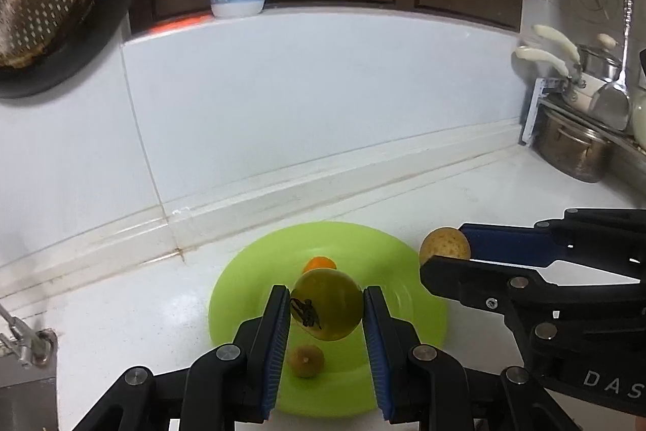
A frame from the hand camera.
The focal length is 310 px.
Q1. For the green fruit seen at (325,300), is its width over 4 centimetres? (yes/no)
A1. no

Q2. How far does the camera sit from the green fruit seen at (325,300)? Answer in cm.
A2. From the lens, the green fruit seen at (325,300) is about 10.7 centimetres away.

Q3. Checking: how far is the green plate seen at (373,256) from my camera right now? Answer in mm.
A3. Along the camera's viewing axis, the green plate seen at (373,256) is 320 millimetres out.

